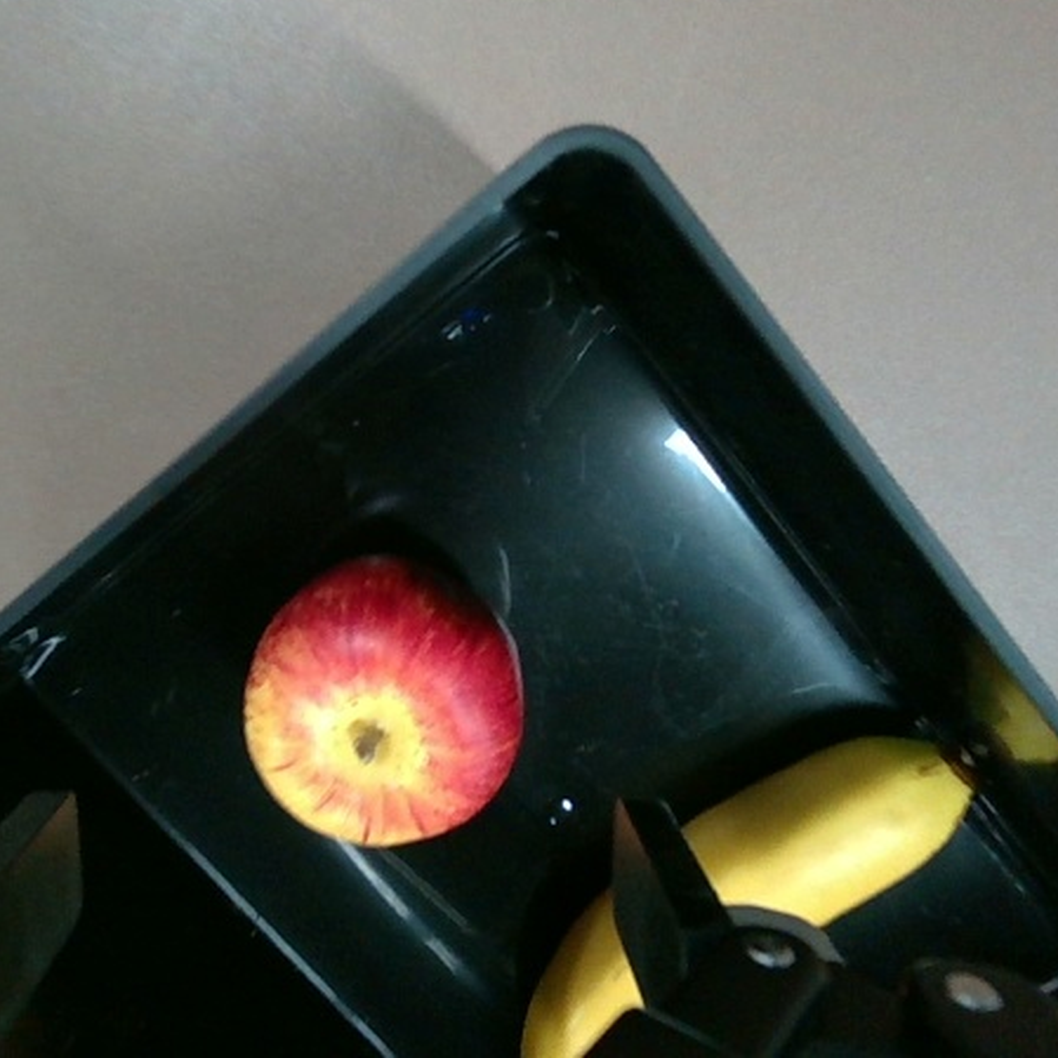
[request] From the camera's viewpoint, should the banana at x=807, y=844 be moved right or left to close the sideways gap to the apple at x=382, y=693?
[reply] Left
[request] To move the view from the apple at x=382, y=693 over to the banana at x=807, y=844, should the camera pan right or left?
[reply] Right
